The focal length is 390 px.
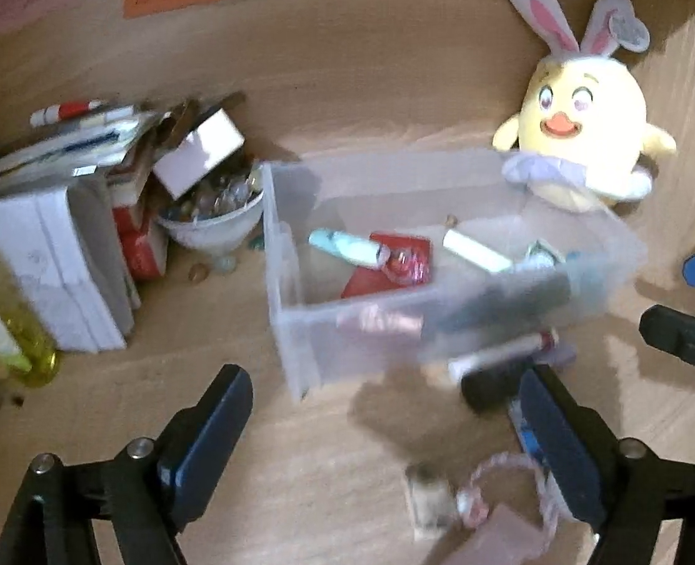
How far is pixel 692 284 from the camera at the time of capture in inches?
5.95

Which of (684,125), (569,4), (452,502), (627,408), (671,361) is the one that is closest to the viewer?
(452,502)

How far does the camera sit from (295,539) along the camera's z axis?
0.166 meters

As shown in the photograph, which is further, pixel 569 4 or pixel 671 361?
pixel 569 4

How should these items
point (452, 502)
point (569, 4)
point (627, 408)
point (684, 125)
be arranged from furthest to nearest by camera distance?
point (569, 4)
point (684, 125)
point (627, 408)
point (452, 502)

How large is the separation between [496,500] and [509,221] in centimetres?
27.8

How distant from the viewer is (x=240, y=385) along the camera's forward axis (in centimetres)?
10.4

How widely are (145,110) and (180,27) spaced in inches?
3.28

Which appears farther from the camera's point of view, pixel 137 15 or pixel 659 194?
pixel 659 194

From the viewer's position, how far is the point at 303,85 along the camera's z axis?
333 millimetres

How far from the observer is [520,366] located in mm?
212

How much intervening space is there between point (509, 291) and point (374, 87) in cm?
26.0

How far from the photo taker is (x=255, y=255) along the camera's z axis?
33.3 cm

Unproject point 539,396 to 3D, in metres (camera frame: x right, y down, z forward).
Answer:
(0.052, 0.032, 0.093)

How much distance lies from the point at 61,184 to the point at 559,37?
473mm

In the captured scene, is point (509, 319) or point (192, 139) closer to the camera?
point (509, 319)

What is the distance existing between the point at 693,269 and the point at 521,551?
0.584 ft

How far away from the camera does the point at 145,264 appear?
0.281 m

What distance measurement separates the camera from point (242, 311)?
28.4 cm

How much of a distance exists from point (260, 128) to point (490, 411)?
12.49 inches

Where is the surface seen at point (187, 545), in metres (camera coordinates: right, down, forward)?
(-0.090, 0.141, 0.158)

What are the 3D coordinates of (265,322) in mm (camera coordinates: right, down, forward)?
(-61, 29, 277)

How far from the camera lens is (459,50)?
34.5cm
